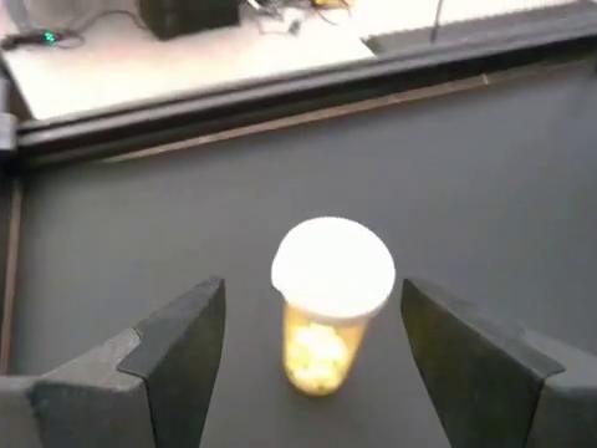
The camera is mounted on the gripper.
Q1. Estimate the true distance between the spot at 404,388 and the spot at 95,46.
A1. 238.1 cm or so.

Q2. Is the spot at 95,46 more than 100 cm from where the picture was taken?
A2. yep

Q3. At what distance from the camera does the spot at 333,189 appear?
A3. It's 20.2 cm away.

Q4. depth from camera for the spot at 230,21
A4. Somewhere near 218.8 cm.

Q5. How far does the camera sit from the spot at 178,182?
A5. Roughly 20.0 cm.

